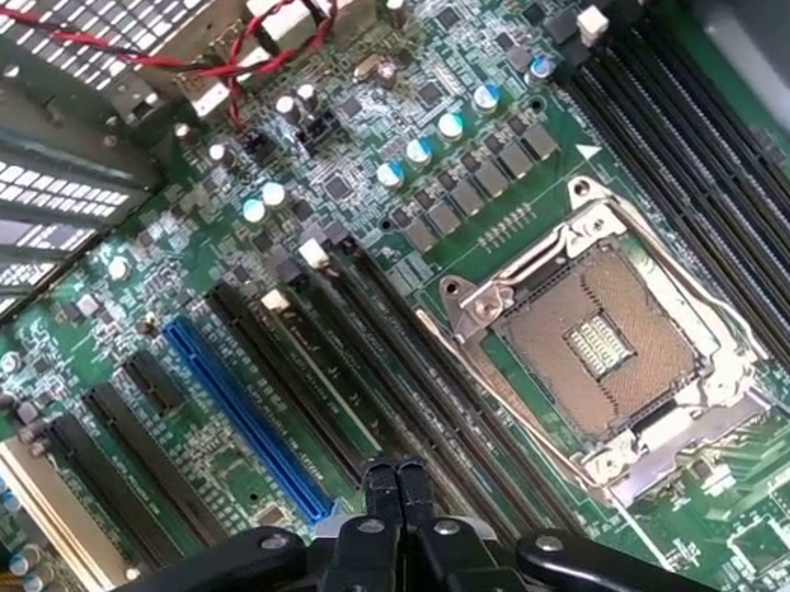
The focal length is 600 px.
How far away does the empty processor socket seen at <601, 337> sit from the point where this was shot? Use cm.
about 20.7 cm
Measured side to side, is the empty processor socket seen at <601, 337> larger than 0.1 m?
no
